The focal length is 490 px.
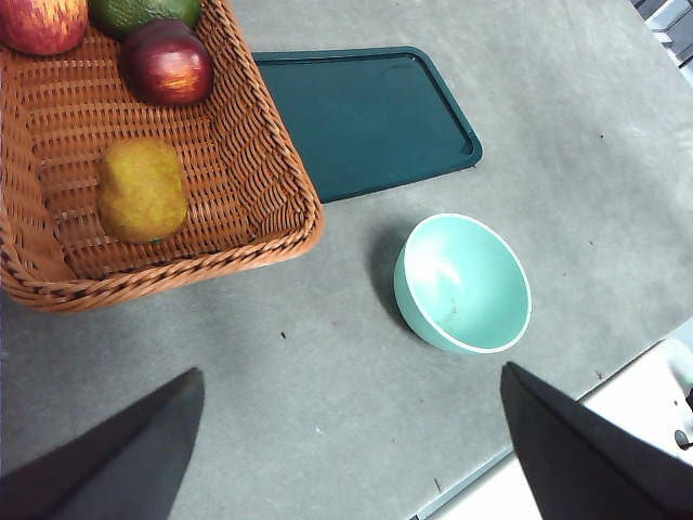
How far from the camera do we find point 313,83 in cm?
48.9

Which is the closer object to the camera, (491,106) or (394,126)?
(394,126)

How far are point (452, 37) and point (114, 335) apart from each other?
1.757 feet

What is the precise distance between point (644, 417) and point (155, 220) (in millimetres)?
479

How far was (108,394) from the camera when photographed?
303mm

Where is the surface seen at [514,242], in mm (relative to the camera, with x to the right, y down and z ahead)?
(168, -20, 517)

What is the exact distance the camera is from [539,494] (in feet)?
0.338

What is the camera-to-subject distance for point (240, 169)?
0.387 m

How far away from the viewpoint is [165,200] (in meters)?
0.313

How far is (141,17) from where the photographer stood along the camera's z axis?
14.56 inches

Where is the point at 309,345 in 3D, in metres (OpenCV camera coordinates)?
(-0.034, 0.064, 0.371)

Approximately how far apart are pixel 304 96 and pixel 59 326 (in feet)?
0.964

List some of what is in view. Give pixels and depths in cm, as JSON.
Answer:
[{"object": "golden fruit", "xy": [142, 190], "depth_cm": 30.6}, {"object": "wicker basket", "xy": [272, 152], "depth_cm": 36.7}]

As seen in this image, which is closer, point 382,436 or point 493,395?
point 382,436

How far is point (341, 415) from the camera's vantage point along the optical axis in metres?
0.359

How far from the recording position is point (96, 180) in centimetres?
34.6

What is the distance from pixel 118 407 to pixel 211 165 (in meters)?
0.192

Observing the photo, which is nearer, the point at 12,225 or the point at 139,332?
the point at 12,225
